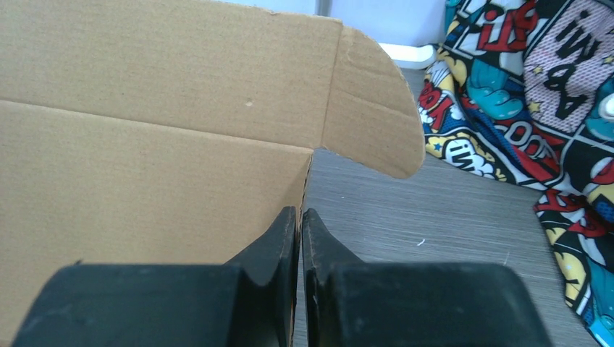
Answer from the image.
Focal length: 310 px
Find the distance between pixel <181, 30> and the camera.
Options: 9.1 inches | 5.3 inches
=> 5.3 inches
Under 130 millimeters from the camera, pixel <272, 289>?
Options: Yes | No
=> Yes
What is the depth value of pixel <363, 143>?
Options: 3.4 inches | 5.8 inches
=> 5.8 inches
